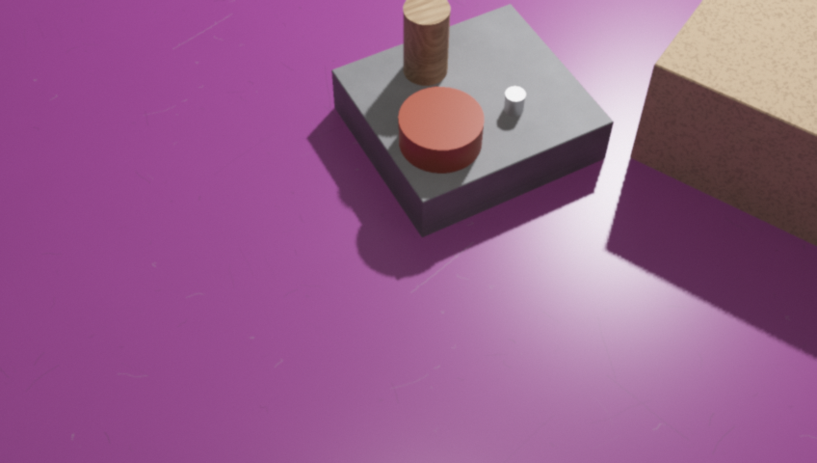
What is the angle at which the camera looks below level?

53°.

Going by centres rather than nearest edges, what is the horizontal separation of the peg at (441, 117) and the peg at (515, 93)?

5 cm.

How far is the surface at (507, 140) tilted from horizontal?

0°.

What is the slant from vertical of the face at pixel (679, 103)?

0°.

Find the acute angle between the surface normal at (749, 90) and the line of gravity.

0°.

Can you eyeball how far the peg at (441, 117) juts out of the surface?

2 cm.

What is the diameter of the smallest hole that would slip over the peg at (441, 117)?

5 cm.

